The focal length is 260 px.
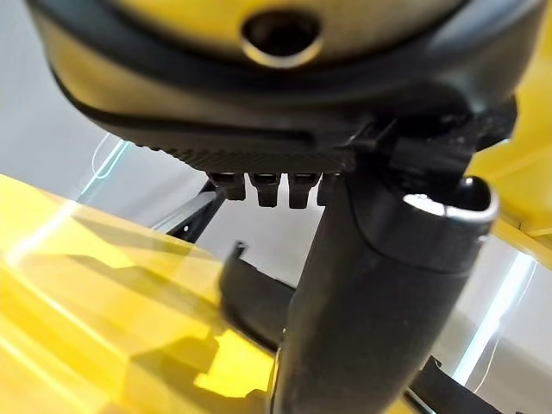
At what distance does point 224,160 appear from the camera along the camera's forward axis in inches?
2.94

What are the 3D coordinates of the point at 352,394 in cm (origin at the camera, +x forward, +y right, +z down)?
(7.3, 1.8, 5.0)

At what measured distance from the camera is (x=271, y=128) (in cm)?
5.5

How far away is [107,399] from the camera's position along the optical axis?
0.090 m

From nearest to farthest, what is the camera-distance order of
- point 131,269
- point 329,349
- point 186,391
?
1. point 329,349
2. point 186,391
3. point 131,269

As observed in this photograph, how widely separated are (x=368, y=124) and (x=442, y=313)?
4.6 cm

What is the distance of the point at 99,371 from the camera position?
0.092 metres

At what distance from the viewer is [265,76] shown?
1.88 inches

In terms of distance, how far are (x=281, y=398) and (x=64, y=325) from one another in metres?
0.083

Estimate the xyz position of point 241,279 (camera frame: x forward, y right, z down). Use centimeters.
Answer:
(18.7, -3.4, 4.4)

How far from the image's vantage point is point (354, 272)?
6.2 centimetres

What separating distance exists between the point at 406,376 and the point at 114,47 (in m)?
0.095

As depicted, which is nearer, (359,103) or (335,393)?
(359,103)

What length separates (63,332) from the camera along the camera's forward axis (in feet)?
0.309

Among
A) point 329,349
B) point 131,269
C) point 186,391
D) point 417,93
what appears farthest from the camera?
point 131,269

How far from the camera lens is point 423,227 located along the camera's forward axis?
0.055 metres

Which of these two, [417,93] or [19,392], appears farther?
[19,392]

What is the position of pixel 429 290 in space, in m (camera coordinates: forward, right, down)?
(0.058, 0.031, 0.016)

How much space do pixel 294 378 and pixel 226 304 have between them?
0.104 meters

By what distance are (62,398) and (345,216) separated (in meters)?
0.110

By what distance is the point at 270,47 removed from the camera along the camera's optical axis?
0.149ft

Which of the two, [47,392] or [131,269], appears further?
[131,269]
